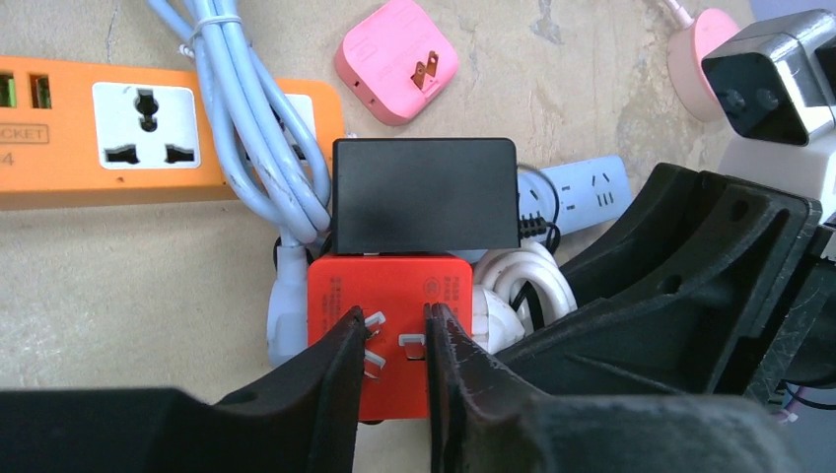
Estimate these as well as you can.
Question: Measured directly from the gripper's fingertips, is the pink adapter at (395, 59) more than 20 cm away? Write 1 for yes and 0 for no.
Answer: 0

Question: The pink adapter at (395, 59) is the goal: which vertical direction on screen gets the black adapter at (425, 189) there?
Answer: up

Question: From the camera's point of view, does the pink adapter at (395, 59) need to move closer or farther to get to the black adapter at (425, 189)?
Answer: closer

